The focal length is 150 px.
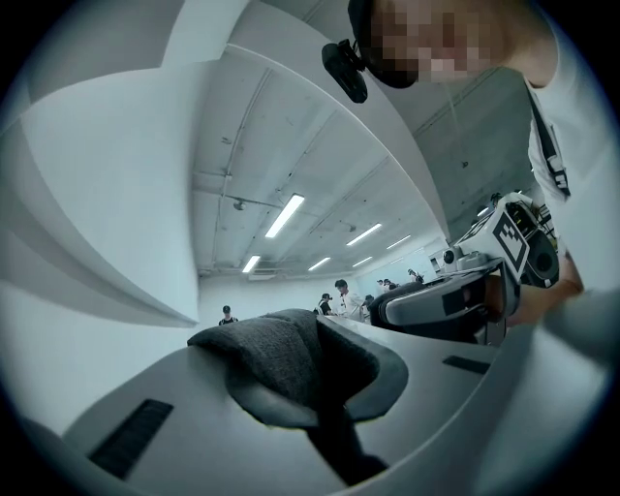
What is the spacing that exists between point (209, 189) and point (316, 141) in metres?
1.896

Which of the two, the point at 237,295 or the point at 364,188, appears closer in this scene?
the point at 364,188

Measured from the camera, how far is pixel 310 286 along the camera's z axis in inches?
290.78

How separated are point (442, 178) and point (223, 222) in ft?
20.974

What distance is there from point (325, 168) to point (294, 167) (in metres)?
0.649

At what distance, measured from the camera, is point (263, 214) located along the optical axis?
3321 millimetres

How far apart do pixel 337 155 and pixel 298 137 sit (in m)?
0.864

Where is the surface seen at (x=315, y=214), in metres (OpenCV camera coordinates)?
(0.077, -0.978, 4.039)

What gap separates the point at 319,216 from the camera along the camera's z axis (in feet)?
13.427

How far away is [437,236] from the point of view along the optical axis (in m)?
6.094

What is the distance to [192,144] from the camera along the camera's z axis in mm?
1132

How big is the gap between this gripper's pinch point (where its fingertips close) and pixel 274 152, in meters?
2.609

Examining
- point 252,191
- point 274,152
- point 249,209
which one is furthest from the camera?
point 249,209

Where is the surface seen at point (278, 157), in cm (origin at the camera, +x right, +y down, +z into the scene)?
(-56.5, -152.9, 217.1)

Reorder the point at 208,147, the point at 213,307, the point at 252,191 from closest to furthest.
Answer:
the point at 208,147
the point at 252,191
the point at 213,307

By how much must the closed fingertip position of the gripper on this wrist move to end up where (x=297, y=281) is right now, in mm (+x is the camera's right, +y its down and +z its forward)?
(-743, 1555, 7110)

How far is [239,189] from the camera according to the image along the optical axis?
247.8 centimetres

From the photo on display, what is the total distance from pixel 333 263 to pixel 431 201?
533.0 cm

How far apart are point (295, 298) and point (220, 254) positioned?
3.964m

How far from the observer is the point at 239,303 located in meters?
5.590

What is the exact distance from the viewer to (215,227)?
287.7 centimetres

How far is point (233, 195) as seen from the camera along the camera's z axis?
2.541m

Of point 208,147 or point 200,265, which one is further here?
point 200,265

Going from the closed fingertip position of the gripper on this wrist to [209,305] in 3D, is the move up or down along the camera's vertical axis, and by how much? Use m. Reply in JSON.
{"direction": "down", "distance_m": 2.194}

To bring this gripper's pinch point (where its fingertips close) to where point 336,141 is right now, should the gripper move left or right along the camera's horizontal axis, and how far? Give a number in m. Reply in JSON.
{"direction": "right", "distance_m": 0.409}

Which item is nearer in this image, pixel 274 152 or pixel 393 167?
pixel 274 152

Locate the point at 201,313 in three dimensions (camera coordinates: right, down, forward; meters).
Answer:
(-4.312, 2.502, 4.670)
